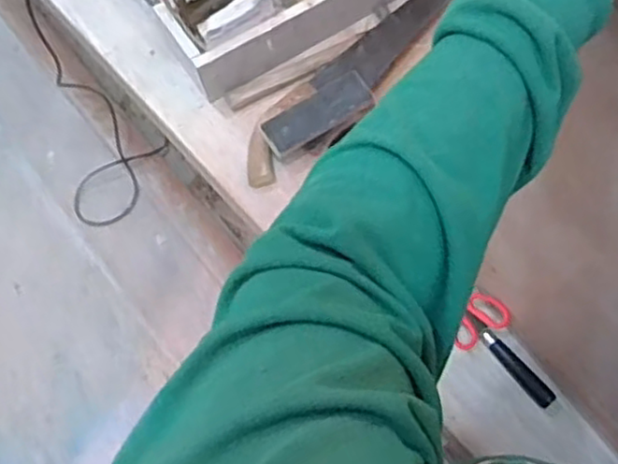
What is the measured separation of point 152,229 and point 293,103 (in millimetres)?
622

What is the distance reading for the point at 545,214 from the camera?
25.61 inches

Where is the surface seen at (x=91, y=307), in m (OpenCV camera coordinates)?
(-0.462, 0.163, 1.557)

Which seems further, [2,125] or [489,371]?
[2,125]

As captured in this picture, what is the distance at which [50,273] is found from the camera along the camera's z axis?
5.213 ft

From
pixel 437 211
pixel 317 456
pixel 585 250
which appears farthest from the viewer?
pixel 585 250

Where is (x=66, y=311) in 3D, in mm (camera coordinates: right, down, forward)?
(-514, 171, 1563)

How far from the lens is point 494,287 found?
2.902 ft

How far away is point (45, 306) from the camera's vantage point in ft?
5.149

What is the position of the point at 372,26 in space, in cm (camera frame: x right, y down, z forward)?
(10.7, -33.7, 114.0)

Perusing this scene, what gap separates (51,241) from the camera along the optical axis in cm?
161.7

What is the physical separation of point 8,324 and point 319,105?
923mm

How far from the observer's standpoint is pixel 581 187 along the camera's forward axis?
0.568 m

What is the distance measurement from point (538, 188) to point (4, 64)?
4.938 feet

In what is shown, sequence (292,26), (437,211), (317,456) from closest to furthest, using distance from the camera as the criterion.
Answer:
(317,456)
(437,211)
(292,26)

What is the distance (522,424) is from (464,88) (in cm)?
66.0

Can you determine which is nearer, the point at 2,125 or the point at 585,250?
the point at 585,250

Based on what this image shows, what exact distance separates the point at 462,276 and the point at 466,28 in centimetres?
13.4

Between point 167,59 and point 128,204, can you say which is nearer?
point 167,59

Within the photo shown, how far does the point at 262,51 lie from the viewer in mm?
1070

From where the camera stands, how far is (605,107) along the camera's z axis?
0.481 metres

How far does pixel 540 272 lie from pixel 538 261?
0.018 meters

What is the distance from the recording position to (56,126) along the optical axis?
1685mm
